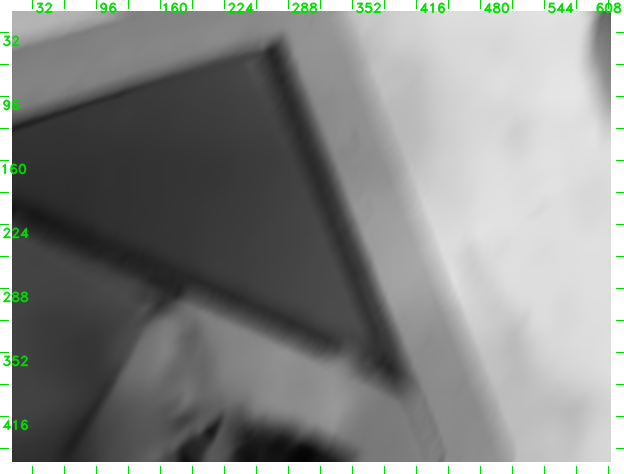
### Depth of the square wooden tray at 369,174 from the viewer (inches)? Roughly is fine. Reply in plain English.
Depth: 5 in.

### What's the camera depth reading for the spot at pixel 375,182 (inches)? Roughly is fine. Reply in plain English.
It's about 5 in away.

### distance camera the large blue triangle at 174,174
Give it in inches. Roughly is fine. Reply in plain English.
5 in from the camera.

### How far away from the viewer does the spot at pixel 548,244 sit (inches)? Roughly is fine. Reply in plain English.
It's 5 in away.

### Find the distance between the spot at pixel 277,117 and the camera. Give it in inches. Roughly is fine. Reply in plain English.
The spot at pixel 277,117 sits about 5 in away.

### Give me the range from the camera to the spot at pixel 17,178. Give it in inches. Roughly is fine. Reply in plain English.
About 5 in.

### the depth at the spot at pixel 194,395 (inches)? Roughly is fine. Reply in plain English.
It's about 5 in away.

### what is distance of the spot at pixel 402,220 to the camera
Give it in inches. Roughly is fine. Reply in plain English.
I'd say 5 in.

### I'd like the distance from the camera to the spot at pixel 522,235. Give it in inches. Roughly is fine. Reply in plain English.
Its depth is about 5 in.

